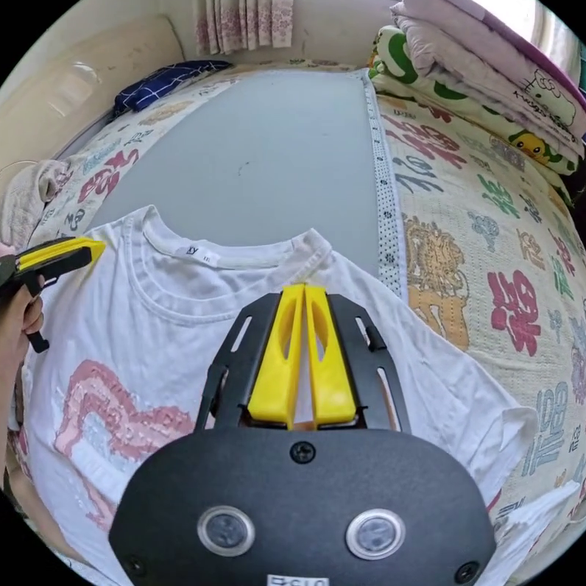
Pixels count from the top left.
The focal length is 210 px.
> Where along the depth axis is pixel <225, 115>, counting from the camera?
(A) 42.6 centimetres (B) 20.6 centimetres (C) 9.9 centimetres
(A) 42.6 centimetres
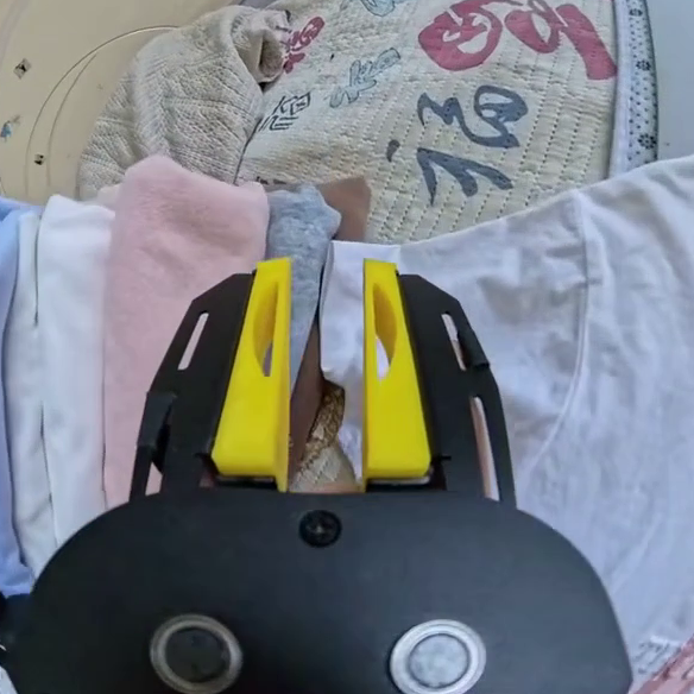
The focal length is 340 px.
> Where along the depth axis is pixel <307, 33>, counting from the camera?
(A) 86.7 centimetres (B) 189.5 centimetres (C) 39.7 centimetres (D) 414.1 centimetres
(C) 39.7 centimetres
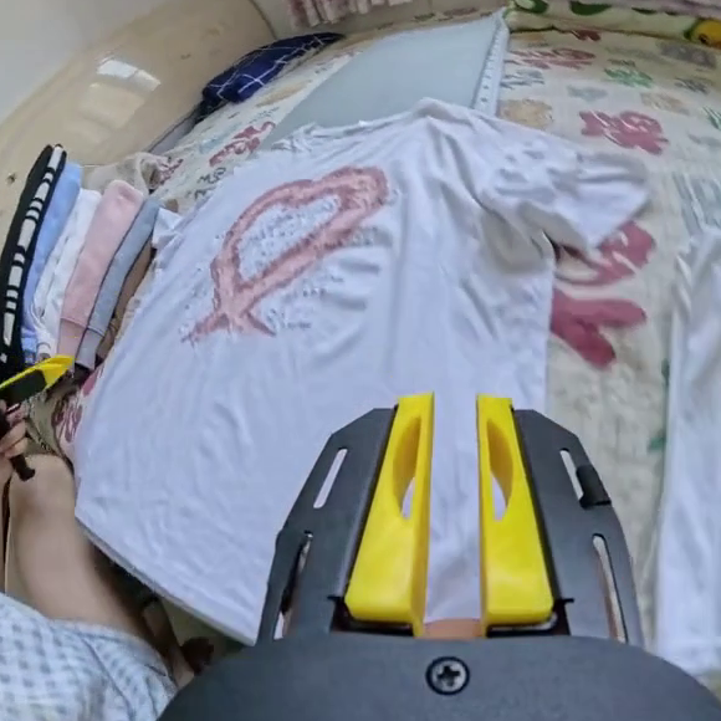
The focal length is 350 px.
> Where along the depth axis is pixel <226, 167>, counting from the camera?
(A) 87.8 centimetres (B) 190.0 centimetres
(A) 87.8 centimetres
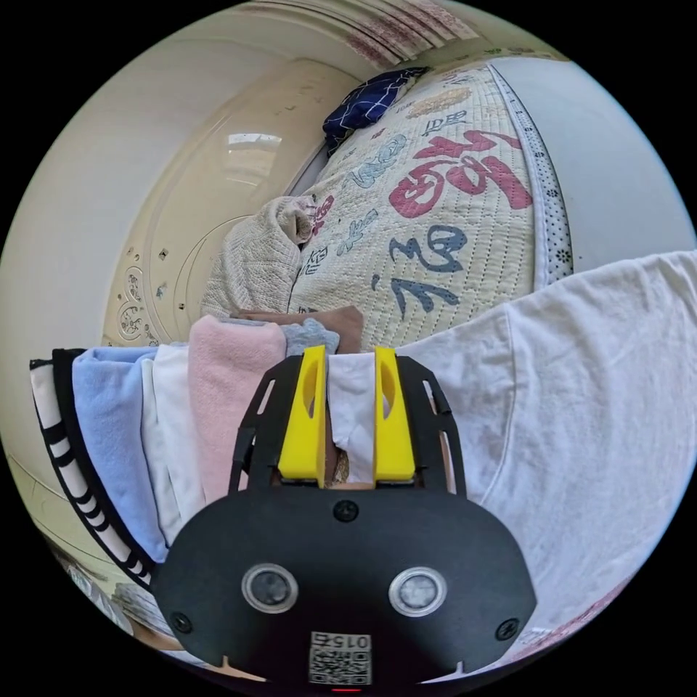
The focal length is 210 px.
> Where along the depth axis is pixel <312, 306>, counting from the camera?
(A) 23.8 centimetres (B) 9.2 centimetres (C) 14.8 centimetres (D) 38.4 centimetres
(D) 38.4 centimetres
